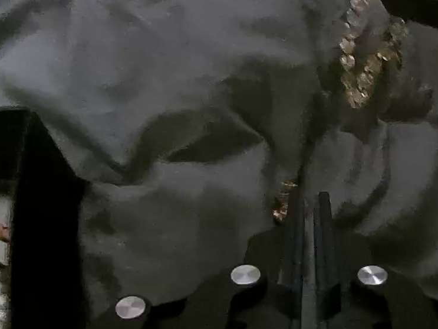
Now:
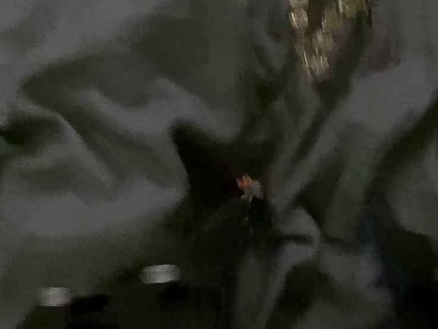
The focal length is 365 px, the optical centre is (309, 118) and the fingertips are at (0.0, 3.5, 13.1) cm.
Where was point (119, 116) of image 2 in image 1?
[205, 150]
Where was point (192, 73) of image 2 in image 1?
[261, 116]
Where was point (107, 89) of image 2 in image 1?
[197, 131]
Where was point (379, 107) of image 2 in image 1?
[408, 134]
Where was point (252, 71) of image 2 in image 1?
[307, 112]
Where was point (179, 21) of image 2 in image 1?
[250, 82]
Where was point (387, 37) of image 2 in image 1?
[413, 77]
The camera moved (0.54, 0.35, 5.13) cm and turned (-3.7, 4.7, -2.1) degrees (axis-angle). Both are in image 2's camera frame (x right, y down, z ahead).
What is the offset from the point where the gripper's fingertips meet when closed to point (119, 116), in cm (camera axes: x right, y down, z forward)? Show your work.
Same point in image 1: (205, 150)
Lens distortion: too large to triangulate
Depth by eye ~ 11.1 cm
Right of the camera ~ -6.4 cm
Down from the camera ~ -0.1 cm
Offset = (right, down, depth) - fingertips = (-6.4, -0.1, 11.1) - (0.0, 3.5, 13.1) = (-6.4, -3.6, -2.0) cm
Between the fingers? no
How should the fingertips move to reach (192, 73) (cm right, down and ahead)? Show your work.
Same point in image 1: (261, 116)
Lens distortion: too large to triangulate
Depth by eye ~ 13.3 cm
Right of the camera ~ -4.5 cm
Down from the camera ~ -1.7 cm
Offset = (right, down, depth) - fingertips = (-4.5, -1.7, 13.3) - (0.0, 3.5, 13.1) = (-4.5, -5.2, 0.2) cm
Between the fingers? no
